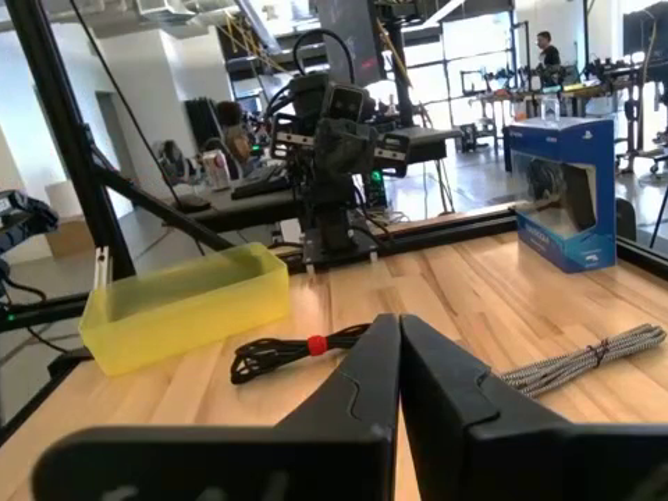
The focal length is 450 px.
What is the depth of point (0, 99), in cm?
460.0
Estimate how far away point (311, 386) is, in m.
0.443
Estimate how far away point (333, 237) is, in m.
0.762
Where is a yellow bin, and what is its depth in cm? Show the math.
Pixel: (177, 308)
Endpoints: (84, 339), (286, 272)
Size in the image = √((286 - 84)² + (339 - 272)²) = 213 px
Physical size ≈ 24.4 cm
Distance = focal length · physical size / size in the image = 450 · 24.4 / 213 = 51.5 cm
